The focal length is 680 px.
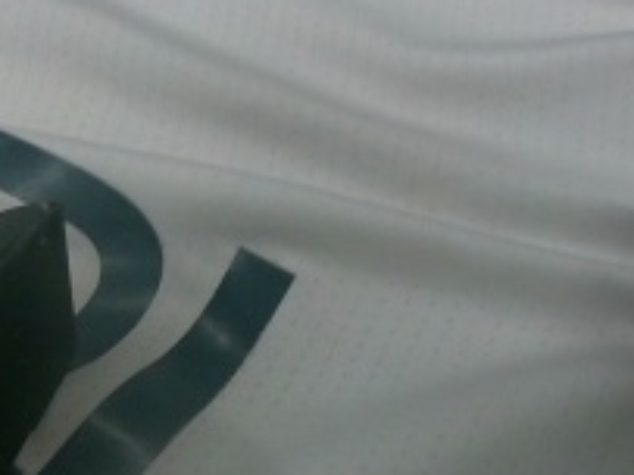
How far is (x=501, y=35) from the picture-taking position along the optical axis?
5.39 inches

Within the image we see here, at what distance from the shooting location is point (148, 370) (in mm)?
98

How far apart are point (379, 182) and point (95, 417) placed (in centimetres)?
6.4

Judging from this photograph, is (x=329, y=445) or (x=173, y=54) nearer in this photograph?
(x=329, y=445)

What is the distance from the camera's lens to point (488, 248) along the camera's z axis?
0.329ft

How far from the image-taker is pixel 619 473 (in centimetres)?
9.1

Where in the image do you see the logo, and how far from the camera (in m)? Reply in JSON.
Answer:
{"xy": [132, 260], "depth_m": 0.106}

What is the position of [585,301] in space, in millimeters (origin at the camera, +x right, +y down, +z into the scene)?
(38, 9, 98)

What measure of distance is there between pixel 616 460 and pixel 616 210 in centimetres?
3.8

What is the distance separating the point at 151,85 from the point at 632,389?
3.97 inches

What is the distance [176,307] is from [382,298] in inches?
1.20

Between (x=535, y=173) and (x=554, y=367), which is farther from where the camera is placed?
(x=535, y=173)

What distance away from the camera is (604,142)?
12.8cm

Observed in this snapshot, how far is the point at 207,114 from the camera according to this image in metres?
0.133

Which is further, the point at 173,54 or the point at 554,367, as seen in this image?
the point at 173,54

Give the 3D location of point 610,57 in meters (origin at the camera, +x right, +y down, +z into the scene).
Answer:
(0.058, -0.035, 0.132)

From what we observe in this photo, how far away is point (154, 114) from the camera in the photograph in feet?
0.440

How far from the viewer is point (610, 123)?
0.129 metres
